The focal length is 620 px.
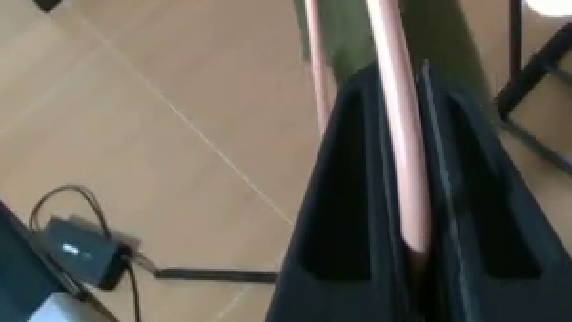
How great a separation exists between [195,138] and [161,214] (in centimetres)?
17.8

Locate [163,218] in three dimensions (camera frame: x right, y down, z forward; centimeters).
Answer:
(-24.6, 11.7, 133.7)

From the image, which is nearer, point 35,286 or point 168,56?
point 35,286

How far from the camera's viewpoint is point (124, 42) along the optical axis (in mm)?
1581

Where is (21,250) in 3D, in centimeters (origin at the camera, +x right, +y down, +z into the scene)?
(-20.1, 6.8, 51.4)

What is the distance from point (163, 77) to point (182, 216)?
14.17 inches

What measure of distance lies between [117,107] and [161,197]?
27.8 cm

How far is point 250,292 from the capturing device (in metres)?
1.199

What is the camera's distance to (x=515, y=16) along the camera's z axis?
1.000 meters

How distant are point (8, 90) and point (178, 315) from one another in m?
0.804

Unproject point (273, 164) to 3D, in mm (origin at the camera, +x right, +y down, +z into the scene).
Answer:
(-19, 8, 1292)

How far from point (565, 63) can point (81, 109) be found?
3.606ft

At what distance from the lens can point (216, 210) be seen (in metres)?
1.299

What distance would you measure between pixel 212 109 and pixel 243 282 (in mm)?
401

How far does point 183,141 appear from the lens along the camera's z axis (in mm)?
1397

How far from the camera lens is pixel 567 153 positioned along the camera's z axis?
42.52 inches

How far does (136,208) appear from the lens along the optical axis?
4.494 feet

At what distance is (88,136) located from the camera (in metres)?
1.502

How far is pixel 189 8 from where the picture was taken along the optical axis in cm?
155.1
